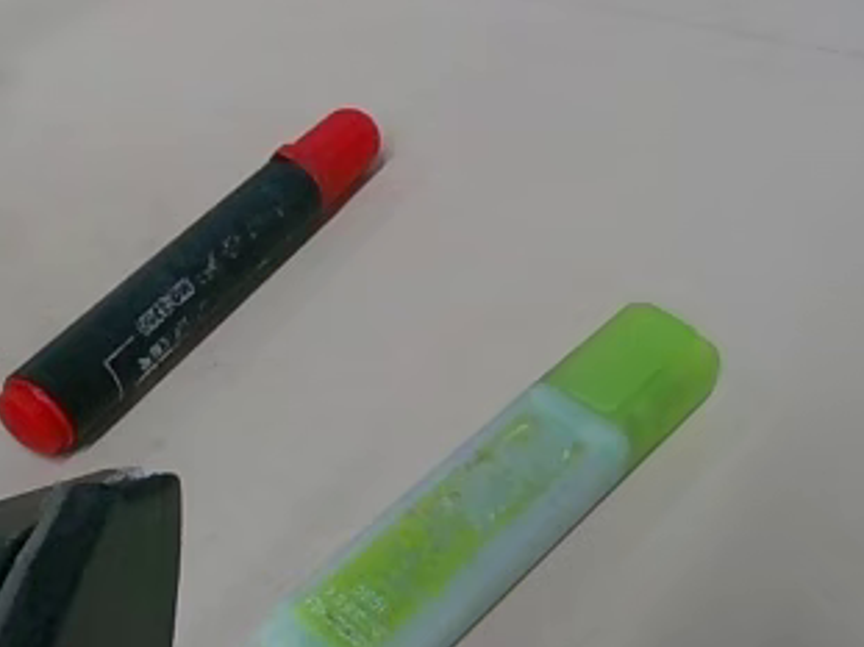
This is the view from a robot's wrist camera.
please estimate depth for the highlighter at (373, 620)
Answer in millimeters.
Answer:
Looks like 165 mm.
Hey, how wide's the slim black red marker, in millimeters?
Answer:
I'd estimate 17 mm.
Give an estimate of the distance between the highlighter at (373, 620) and the slim black red marker at (90, 376). Answer in millimeters.
Answer:
Roughly 73 mm in a straight line.
Give me the depth of the slim black red marker. Answer in millimeters.
Answer:
Roughly 199 mm from the viewpoint.
